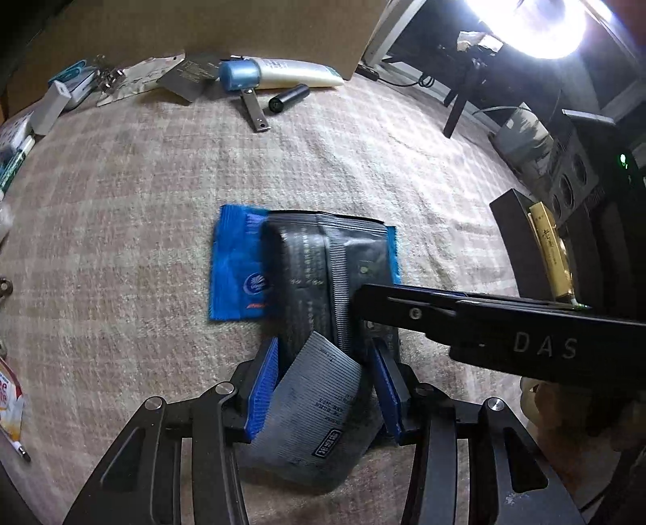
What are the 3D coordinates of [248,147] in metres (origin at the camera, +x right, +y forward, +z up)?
(-0.056, 0.164, 0.095)

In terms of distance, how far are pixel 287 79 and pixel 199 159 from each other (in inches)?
5.13

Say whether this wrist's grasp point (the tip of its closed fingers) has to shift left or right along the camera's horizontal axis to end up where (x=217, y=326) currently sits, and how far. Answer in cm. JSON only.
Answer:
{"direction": "left", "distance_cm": 5.5}

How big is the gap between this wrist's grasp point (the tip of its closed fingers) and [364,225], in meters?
0.076

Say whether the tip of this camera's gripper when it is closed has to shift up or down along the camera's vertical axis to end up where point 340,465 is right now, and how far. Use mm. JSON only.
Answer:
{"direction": "down", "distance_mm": 68}

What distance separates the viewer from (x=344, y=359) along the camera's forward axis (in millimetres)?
105

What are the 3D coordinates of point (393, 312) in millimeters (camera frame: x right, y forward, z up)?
(31, 105, -17)

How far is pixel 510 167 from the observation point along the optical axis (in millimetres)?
419

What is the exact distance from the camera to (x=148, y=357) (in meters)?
0.099

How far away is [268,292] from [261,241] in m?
0.030

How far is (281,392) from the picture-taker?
0.097m

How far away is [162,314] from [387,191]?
0.626 feet

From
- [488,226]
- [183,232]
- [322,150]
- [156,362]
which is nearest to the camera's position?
[156,362]

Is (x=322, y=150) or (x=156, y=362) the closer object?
(x=156, y=362)

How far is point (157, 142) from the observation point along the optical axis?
0.137m

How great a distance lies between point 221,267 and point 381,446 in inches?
5.76

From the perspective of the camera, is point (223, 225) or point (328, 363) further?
point (223, 225)

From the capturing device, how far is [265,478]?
98 mm

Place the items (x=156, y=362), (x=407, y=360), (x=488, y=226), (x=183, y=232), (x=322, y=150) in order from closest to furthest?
(x=156, y=362) < (x=183, y=232) < (x=407, y=360) < (x=322, y=150) < (x=488, y=226)

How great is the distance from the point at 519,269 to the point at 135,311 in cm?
38.3

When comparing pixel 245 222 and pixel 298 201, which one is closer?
pixel 245 222

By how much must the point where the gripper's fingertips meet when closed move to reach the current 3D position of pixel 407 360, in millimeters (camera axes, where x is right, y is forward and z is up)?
(57, 23, -24)

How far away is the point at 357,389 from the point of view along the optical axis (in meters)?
0.105

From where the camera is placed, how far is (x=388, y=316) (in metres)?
0.107

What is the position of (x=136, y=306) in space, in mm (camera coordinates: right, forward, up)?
(-100, 105, -18)

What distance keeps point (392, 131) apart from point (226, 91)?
7.32 inches

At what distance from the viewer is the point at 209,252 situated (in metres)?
0.130
